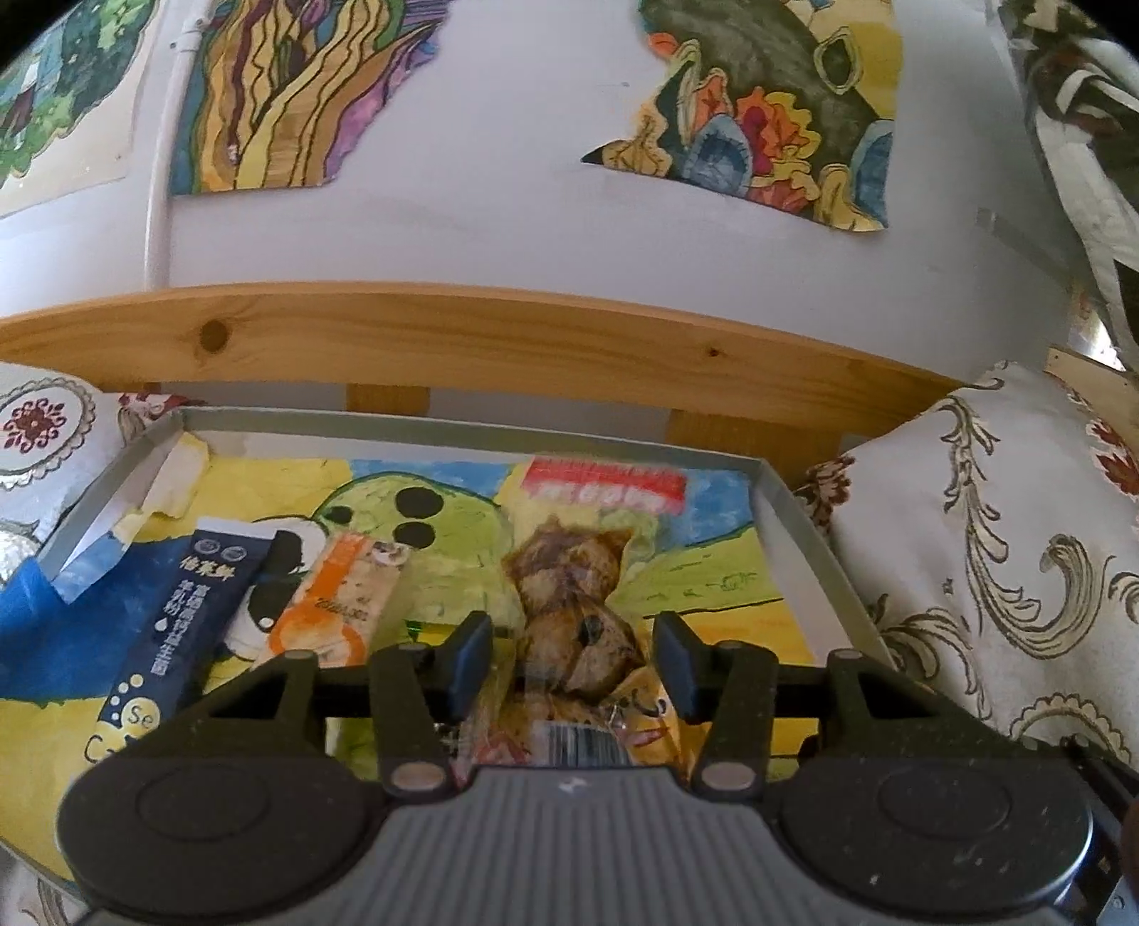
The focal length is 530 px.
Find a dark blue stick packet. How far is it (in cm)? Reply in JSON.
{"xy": [189, 627], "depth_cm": 15.8}
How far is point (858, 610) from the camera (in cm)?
19.5
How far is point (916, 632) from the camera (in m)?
0.18
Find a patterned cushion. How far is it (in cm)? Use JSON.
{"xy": [997, 540], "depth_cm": 18.7}
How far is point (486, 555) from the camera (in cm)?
23.5
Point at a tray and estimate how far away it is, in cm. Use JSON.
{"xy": [804, 527], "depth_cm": 24.3}
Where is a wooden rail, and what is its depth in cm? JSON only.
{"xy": [455, 328], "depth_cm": 25.8}
